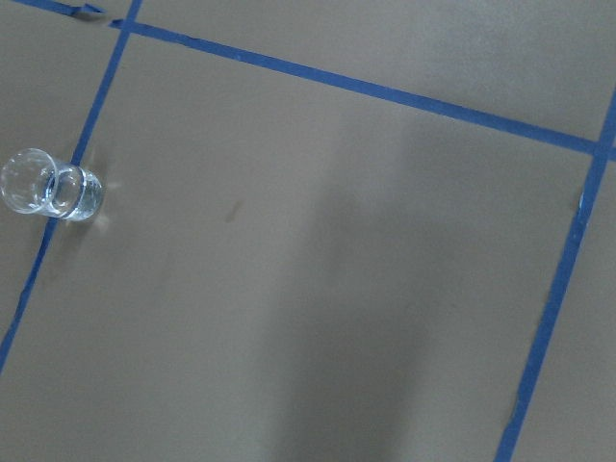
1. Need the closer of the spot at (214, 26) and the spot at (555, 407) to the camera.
That would be the spot at (555, 407).
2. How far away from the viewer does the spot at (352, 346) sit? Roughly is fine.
Close to 336mm.
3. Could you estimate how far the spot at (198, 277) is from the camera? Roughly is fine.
365mm, roughly.
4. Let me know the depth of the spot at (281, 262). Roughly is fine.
The spot at (281, 262) sits about 353mm away.
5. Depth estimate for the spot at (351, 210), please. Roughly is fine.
The camera is 347mm from the spot at (351, 210).
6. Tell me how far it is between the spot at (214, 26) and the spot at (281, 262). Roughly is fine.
Looks like 213mm.
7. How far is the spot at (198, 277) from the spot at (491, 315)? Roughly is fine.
Just about 227mm.
